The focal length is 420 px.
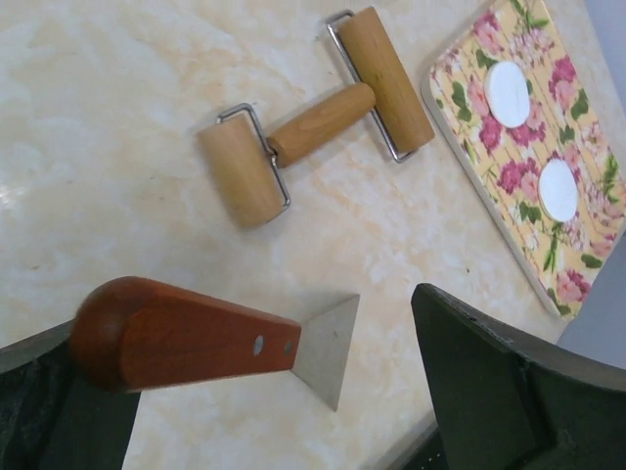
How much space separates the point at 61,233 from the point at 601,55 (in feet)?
2.06

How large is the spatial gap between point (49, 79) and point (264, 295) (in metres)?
0.17

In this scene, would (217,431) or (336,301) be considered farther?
(336,301)

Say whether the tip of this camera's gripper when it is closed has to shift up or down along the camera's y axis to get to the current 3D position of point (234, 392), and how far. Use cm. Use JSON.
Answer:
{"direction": "down", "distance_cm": 7.5}

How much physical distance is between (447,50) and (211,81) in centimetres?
21.2

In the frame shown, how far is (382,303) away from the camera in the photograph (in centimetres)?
32.5

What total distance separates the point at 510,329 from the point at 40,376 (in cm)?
10.5

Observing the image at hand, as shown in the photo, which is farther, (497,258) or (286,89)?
(497,258)

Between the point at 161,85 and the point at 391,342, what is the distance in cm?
24.1

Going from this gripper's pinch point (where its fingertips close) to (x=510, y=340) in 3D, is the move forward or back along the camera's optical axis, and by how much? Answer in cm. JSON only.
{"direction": "back", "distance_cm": 5.1}

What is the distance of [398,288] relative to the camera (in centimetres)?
33.5

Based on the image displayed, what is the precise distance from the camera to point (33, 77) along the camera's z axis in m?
0.21

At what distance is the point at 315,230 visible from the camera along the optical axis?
0.974 ft

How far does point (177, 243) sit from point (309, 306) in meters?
0.10

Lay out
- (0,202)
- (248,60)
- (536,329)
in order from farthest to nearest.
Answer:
1. (536,329)
2. (248,60)
3. (0,202)

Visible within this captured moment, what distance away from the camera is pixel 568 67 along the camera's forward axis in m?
0.46

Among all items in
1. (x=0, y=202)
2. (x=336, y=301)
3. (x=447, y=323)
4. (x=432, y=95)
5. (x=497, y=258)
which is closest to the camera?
(x=447, y=323)

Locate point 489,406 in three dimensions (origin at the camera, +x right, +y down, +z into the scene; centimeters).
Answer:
(3.9, 3.8, 9.4)

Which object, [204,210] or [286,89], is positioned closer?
[204,210]

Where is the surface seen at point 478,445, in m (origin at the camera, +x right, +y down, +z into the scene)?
(0.039, 0.050, 0.100)

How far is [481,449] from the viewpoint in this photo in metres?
0.10

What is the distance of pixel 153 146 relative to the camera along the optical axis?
0.24 meters

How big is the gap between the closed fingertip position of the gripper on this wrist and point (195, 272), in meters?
0.12

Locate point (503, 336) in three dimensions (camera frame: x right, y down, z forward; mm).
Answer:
(45, 24, 101)

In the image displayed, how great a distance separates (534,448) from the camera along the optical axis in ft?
0.25

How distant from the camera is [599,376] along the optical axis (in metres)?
0.07

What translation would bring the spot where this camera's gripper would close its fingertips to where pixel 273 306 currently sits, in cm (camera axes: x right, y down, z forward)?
(-1.7, 2.5, 12.7)
